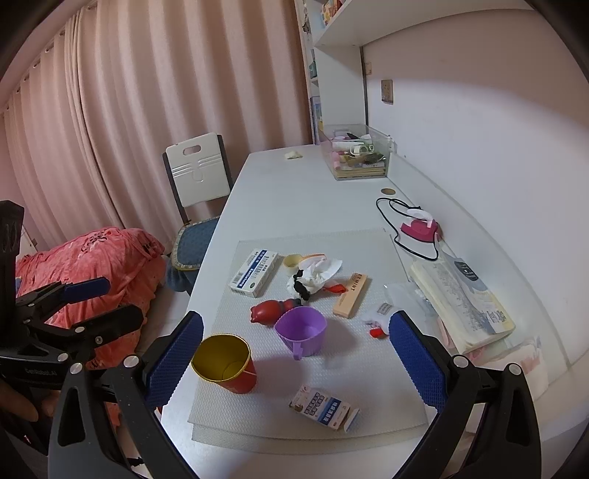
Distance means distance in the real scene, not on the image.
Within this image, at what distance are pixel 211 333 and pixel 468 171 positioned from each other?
23.01 inches

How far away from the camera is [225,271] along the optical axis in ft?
1.54

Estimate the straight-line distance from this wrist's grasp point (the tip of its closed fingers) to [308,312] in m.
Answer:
0.20

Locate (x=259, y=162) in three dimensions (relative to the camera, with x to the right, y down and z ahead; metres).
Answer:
(-0.162, -0.426, 1.034)

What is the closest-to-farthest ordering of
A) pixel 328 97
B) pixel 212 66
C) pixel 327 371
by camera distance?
pixel 327 371, pixel 328 97, pixel 212 66

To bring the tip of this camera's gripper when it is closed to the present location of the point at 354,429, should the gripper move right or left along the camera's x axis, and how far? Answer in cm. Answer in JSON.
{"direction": "right", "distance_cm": 7.6}

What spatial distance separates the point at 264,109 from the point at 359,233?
3.430ft

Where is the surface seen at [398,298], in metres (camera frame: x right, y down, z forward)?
(0.181, 0.082, 0.353)

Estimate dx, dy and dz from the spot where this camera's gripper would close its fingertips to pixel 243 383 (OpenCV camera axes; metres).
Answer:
(-0.062, 0.127, 0.112)

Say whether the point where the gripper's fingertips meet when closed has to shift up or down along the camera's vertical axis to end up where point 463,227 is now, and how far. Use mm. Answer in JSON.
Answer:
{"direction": "up", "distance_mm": 84}

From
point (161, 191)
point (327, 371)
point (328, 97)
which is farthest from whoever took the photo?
point (161, 191)

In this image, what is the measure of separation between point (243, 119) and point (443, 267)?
1278 mm

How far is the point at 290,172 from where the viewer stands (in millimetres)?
863

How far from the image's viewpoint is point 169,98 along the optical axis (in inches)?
39.54

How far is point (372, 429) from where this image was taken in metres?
0.20

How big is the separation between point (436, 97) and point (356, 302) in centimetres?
51.0

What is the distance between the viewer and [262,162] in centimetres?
102.8

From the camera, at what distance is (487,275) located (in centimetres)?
30.5

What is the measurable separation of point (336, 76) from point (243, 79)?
1.941ft

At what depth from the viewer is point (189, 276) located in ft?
3.38

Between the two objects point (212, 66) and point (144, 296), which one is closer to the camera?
point (212, 66)

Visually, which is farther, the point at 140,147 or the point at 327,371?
the point at 140,147

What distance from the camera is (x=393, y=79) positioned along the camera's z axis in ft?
1.74

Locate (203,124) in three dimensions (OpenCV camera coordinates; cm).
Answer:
(-54.3, -76.3, 114.9)

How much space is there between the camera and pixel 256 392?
0.876 ft

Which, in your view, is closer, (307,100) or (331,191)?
(331,191)

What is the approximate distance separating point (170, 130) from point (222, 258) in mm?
1189
